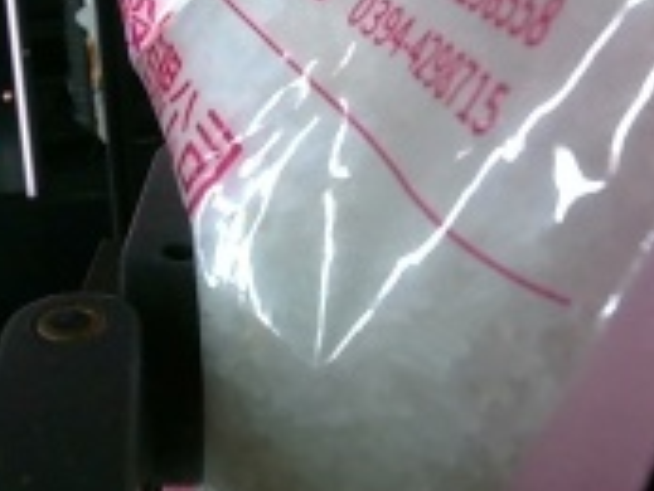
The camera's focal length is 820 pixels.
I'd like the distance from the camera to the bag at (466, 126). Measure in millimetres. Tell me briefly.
Along the camera's viewing axis, the bag at (466, 126) is 66 millimetres out.
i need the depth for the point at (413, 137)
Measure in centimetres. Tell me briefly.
The point at (413, 137) lies at roughly 6.9 centimetres from the camera.
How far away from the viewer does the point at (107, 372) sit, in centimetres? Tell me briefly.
The distance between the lens and the point at (107, 372) is 7.1 centimetres.
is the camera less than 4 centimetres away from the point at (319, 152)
no
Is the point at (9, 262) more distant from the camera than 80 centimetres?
yes
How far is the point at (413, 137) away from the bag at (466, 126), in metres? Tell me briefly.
The Euclidean distance from the point at (413, 137) to the bag at (466, 126) measures 0.005 metres.
